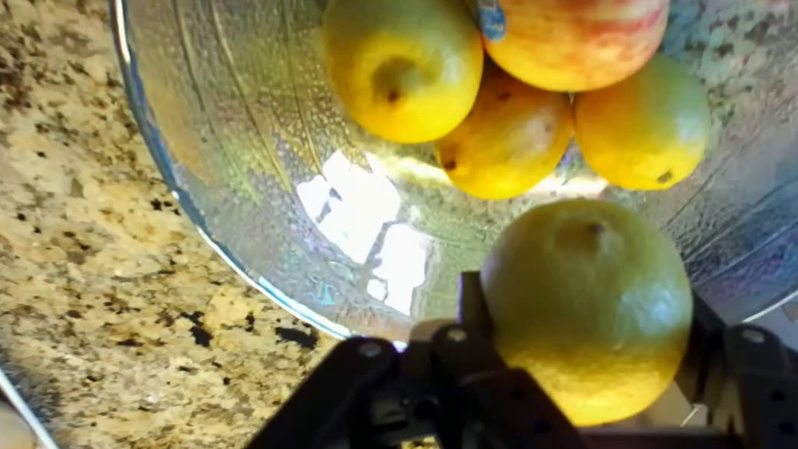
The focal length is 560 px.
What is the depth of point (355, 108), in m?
0.200
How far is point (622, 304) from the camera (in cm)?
12.7
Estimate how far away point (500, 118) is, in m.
0.238
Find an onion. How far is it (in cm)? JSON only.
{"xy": [1, 446], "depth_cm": 36.1}
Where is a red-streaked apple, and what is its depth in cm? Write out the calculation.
Position in the image: (578, 31)
Edge pixels: (483, 38), (661, 38)
Span in the image = 661 - 483 = 178 px
Physical span ~ 6.3 cm
Distance = focal length * physical span / span in the image = 560 * 6.3 / 178 = 19.8 cm
